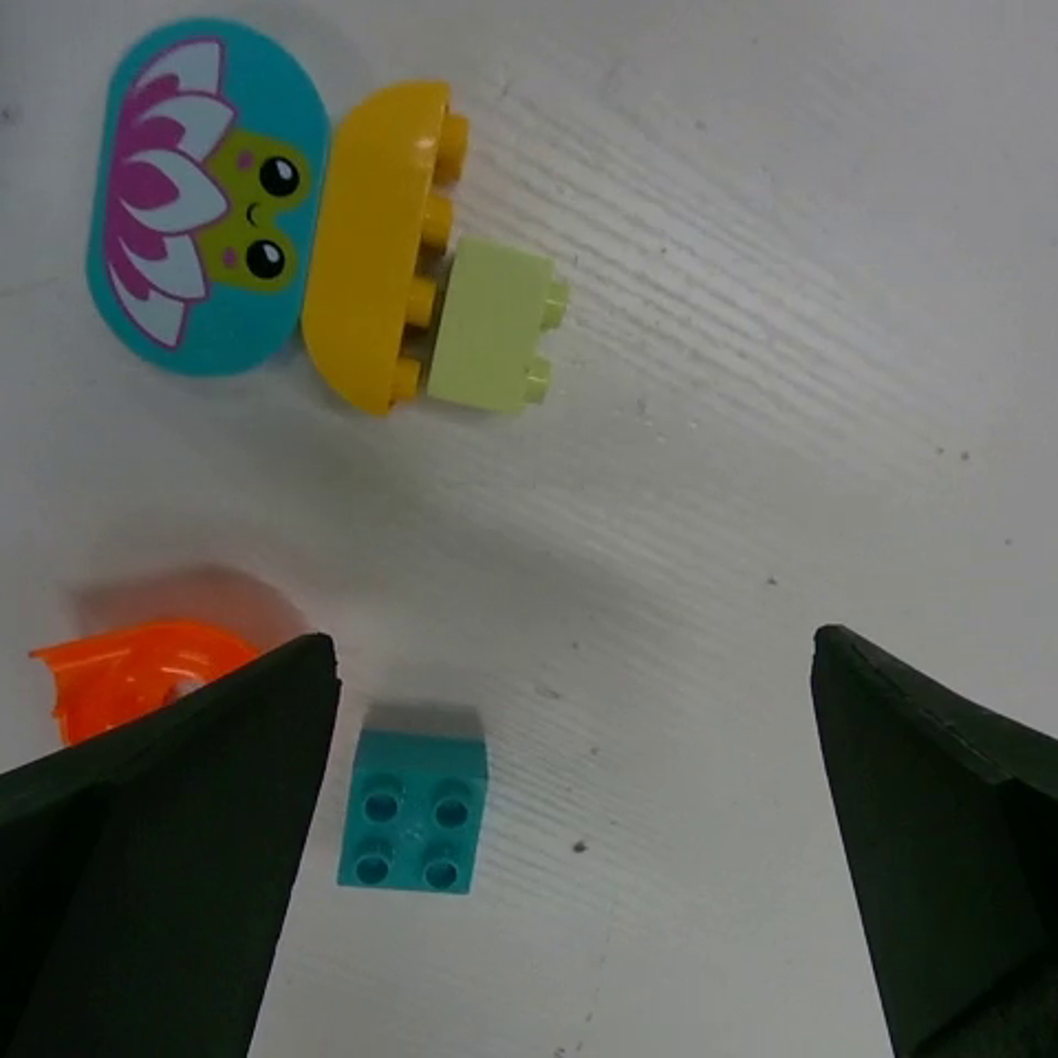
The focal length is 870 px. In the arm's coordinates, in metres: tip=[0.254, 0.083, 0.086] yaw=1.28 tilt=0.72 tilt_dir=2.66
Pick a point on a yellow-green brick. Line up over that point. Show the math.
Yellow-green brick: pixel (503, 298)
Going straight down, the gripper lands at: (539, 568)
Error right in the picture ≈ -0.008 m
Error up in the picture ≈ 0.060 m
Picture right, in the arm's axes = (cos(yaw), sin(yaw)) = (cos(1.28), sin(1.28)) = (0.287, 0.958)
Picture up, in the arm's axes = (-sin(yaw), cos(yaw)) = (-0.958, 0.287)
Move = error right × picture right + error up × picture up = -0.008 × (0.287, 0.958) + 0.060 × (-0.958, 0.287) = (-0.060, 0.010) m
Target = tip + move = (0.254, 0.083) + (-0.060, 0.010) = (0.194, 0.093) m
Distance to move = √((-0.060)² + 0.010²) = 0.061 m
Lined up already (within 0.02 m)? 0.061 ≥ 0.02, so no
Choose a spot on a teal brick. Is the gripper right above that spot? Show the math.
Teal brick: pixel (415, 783)
Going straight down, the gripper lands at: (539, 568)
Error right in the picture ≈ -0.031 m
Error up in the picture ≈ -0.046 m
Picture right, in the arm's axes = (cos(yaw), sin(yaw)) = (cos(1.28), sin(1.28)) = (0.287, 0.958)
Picture up, in the arm's axes = (-sin(yaw), cos(yaw)) = (-0.958, 0.287)
Move = error right × picture right + error up × picture up = -0.031 × (0.287, 0.958) + (-0.046) × (-0.958, 0.287) = (0.035, -0.043) m
Target = tip + move = (0.254, 0.083) + (0.035, -0.043) = (0.289, 0.040) m
Distance to move = √(0.035² + (-0.043)²) = 0.055 m
Lined up (within 0.02 m)? 0.055 ≥ 0.02, so no
